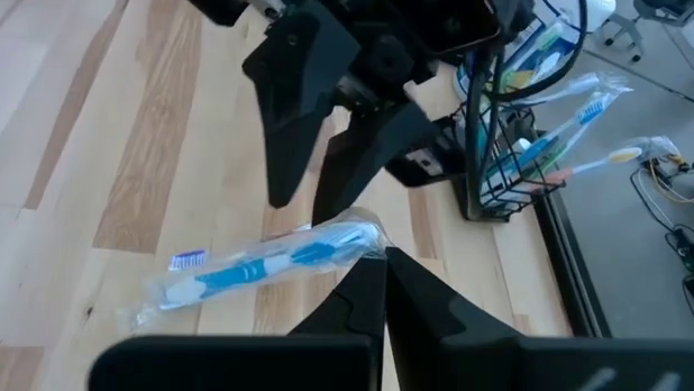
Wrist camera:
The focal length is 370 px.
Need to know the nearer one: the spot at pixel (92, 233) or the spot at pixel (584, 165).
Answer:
The closer one is the spot at pixel (92, 233).
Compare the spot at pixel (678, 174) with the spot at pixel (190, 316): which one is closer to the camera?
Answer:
The spot at pixel (190, 316), I think.
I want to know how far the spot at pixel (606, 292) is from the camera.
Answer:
It's about 1938mm away.
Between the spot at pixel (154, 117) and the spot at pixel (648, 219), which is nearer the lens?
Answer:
The closer one is the spot at pixel (154, 117).
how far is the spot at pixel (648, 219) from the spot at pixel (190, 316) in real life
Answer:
They're about 3126mm apart.
